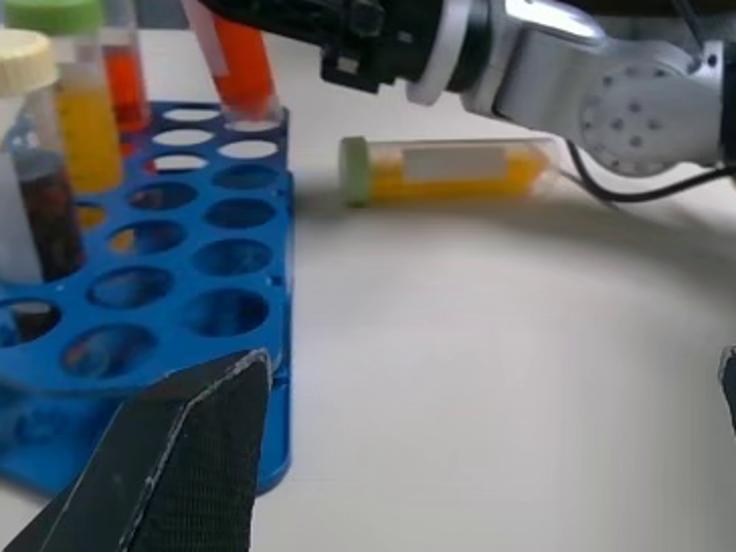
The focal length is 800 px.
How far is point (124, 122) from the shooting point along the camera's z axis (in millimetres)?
390

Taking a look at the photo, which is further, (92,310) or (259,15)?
(259,15)

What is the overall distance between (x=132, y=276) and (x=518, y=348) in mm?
145

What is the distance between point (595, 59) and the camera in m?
0.369

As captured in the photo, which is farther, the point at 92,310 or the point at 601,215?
the point at 601,215

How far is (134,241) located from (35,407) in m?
0.070

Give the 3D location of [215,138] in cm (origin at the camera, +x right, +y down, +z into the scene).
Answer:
(-7.0, -6.4, 38.0)

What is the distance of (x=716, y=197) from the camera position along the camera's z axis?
0.437 metres

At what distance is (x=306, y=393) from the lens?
28.8 centimetres

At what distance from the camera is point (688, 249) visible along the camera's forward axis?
383 millimetres

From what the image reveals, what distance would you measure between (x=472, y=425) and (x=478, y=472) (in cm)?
2.3

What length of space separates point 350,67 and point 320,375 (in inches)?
6.08

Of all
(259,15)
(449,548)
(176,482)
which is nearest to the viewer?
(176,482)

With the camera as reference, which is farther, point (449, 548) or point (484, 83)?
point (484, 83)

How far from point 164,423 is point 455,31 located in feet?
1.044

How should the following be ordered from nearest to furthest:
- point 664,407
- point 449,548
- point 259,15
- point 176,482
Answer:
1. point 176,482
2. point 449,548
3. point 664,407
4. point 259,15

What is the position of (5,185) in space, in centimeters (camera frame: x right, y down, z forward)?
(-10.9, -2.7, 24.9)

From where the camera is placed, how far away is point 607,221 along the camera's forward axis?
1.343 feet

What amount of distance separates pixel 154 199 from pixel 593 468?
0.205 m

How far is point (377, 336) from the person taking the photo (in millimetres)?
318

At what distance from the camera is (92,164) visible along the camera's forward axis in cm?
32.9

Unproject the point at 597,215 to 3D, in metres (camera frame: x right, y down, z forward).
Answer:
(0.120, -0.032, 0.414)

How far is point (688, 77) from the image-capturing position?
1.182 feet
